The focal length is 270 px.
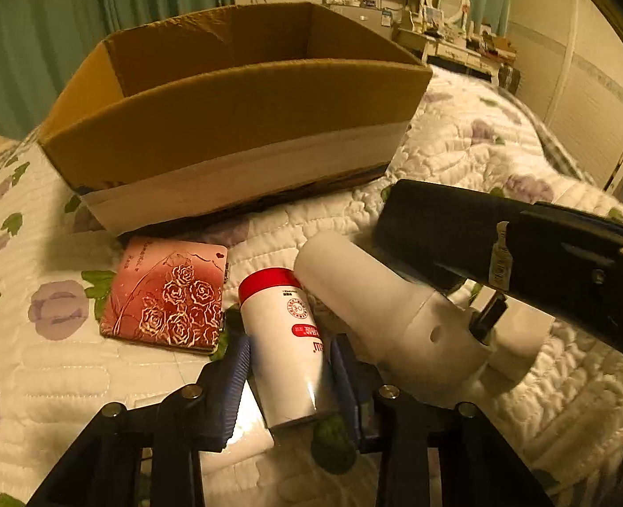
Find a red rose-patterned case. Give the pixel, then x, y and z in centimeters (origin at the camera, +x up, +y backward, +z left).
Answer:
(167, 301), at (-2.5, -12.7, 7.6)

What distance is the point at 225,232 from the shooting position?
17.2cm

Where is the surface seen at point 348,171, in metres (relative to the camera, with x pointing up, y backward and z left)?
(0.058, -0.186, -0.027)

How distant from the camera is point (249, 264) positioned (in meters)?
0.164

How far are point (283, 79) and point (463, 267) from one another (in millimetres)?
111

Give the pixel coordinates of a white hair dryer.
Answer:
(388, 319)

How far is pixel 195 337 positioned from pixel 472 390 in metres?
0.145

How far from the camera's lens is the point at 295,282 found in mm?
130

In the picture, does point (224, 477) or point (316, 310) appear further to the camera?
point (316, 310)

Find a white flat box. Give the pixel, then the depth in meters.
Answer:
[516, 341], 0.104 meters

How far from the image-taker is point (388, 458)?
52mm

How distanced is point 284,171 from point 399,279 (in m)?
0.092

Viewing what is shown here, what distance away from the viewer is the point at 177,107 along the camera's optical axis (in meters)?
0.091

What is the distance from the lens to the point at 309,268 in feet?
0.396

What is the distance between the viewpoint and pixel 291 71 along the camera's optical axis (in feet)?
0.330

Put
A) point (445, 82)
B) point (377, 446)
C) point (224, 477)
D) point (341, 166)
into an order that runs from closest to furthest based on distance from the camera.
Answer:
point (377, 446)
point (224, 477)
point (341, 166)
point (445, 82)

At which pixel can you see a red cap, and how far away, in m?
(268, 280), 0.128 m

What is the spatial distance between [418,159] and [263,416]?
21.1 centimetres

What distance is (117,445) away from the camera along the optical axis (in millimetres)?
46

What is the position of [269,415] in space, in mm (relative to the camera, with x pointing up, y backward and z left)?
(-66, -97, 16)

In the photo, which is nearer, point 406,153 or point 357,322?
point 357,322
